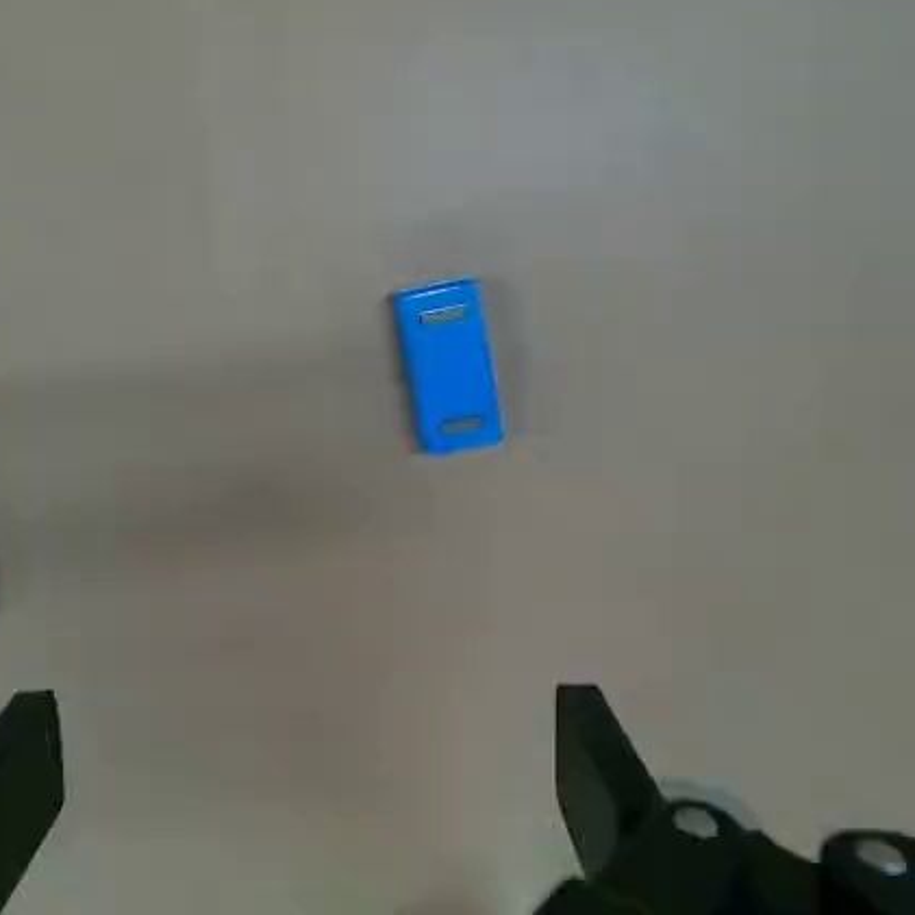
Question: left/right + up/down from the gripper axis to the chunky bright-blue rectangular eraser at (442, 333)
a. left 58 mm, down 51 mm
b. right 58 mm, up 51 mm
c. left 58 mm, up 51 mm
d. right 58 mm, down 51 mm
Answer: b

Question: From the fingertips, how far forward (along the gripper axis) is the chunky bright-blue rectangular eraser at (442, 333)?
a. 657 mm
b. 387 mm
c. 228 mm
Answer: b

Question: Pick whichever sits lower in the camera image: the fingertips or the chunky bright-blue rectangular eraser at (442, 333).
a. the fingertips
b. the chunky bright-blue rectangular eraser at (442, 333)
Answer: a

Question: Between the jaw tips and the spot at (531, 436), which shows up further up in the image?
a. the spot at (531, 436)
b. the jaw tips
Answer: a

